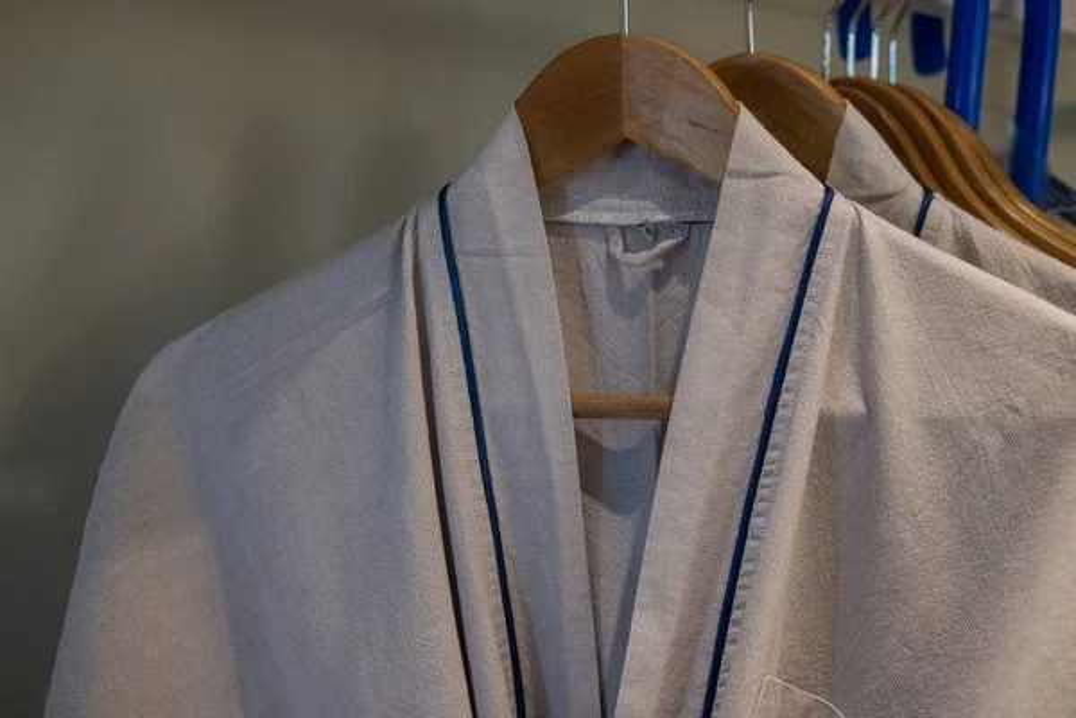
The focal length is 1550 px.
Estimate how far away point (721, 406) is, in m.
0.638
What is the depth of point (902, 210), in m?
0.688
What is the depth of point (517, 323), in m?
0.655
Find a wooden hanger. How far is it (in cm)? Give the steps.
Location: (621, 113)
Opposite edges: (621, 415), (628, 35)
Span in the image = sqrt((628 - 621)**2 + (415 - 35)**2) = 380 px
True span ~ 15.5 cm
Distance = focal length * true span / span in the image = 1550 * 15.5 / 380 = 63.2 cm
